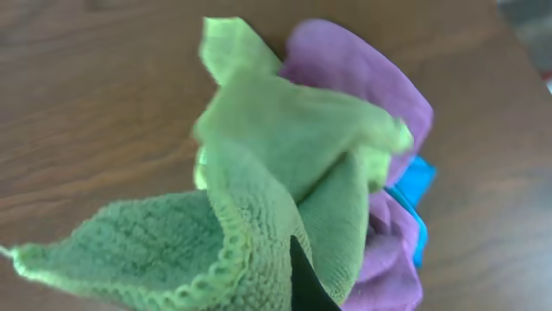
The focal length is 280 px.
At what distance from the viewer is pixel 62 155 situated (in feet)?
1.144

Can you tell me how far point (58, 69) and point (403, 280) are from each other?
486mm

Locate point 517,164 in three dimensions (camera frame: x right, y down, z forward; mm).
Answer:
(315, 13, 358)

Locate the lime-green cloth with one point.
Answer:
(276, 148)

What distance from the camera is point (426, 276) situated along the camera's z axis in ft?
1.087

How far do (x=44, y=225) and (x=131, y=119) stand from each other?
0.161 meters

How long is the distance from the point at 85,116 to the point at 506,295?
56.3cm

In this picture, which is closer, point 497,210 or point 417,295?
point 417,295

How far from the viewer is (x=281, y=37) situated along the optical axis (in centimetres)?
38.4

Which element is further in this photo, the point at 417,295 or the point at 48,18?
the point at 48,18

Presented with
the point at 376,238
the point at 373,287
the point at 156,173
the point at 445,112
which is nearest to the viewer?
the point at 373,287

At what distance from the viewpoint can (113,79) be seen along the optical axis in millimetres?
369

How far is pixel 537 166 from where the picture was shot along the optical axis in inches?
14.11

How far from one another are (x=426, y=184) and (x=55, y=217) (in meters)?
0.455

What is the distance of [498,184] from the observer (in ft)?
1.159

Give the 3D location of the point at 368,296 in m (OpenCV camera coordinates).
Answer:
(0.089, 0.133, 0.260)

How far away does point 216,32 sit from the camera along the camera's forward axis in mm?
380

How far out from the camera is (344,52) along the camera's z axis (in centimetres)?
29.6
